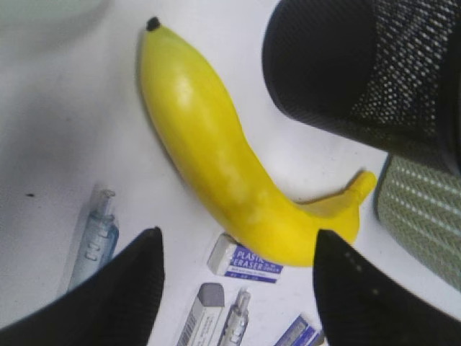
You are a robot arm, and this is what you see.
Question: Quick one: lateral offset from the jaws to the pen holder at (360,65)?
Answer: right by 4.3 centimeters

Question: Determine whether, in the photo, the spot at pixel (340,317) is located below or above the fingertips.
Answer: below

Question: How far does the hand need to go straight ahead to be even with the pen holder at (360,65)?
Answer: around 2.9 centimeters

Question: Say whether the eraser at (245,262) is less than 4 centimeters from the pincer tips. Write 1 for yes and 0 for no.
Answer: 0

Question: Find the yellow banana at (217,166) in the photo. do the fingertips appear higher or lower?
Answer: lower

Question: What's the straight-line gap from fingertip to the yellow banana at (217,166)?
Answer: around 4.4 centimeters

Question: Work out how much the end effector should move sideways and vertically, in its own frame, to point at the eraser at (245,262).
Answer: right by 0.6 centimeters, down by 5.8 centimeters

